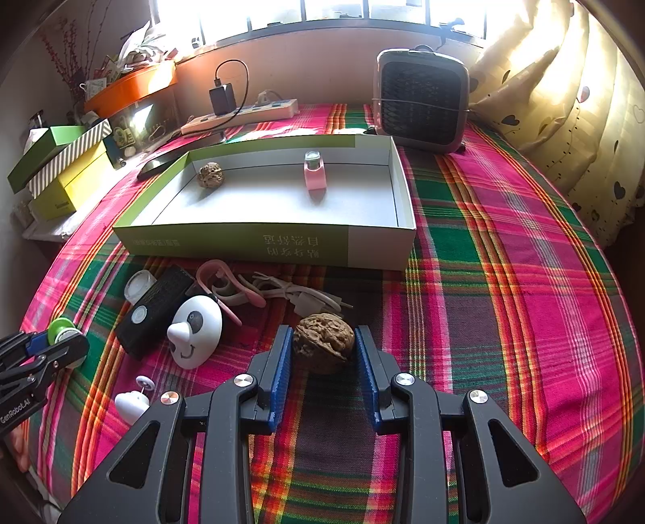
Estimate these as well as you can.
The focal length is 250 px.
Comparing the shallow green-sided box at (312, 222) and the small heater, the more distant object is the small heater.
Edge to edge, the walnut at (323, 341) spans 3 cm.
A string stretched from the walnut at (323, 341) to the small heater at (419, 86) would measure 28 cm.
